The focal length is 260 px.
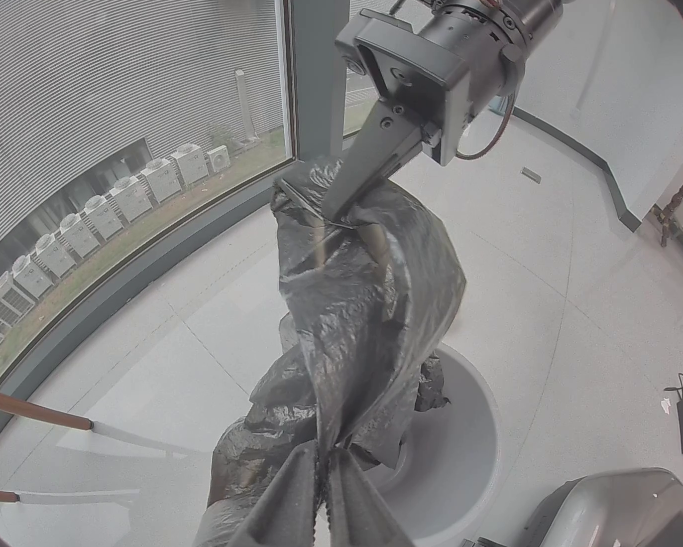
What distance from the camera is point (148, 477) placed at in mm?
301

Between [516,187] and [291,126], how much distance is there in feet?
3.25

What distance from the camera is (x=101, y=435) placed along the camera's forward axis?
0.33 meters

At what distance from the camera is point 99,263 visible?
489mm

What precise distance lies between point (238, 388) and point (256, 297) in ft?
0.70

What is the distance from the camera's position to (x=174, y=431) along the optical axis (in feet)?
1.20

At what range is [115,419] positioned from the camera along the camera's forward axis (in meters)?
0.35

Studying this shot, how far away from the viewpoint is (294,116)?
2.569ft

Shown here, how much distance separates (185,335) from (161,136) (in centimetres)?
47.7

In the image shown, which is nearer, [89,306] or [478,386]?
[478,386]

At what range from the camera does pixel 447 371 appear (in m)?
0.28

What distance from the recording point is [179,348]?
475 millimetres

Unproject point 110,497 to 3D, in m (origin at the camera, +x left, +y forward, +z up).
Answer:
(0.433, 0.253, -0.409)

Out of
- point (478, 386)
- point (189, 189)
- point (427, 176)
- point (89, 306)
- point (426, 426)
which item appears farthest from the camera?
point (427, 176)

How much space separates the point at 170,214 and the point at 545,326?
106.5cm

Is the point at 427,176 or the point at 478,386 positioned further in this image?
the point at 427,176

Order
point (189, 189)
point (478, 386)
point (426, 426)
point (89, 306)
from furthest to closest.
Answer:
point (189, 189)
point (89, 306)
point (426, 426)
point (478, 386)

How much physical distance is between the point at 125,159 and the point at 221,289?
387 mm

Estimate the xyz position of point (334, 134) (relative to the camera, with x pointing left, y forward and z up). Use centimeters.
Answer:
(1.4, 77.2, 43.3)

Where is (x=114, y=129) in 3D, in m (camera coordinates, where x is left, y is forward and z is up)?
(0.470, 0.403, 0.334)

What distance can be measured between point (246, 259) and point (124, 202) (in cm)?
34.2

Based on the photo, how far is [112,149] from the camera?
419 millimetres
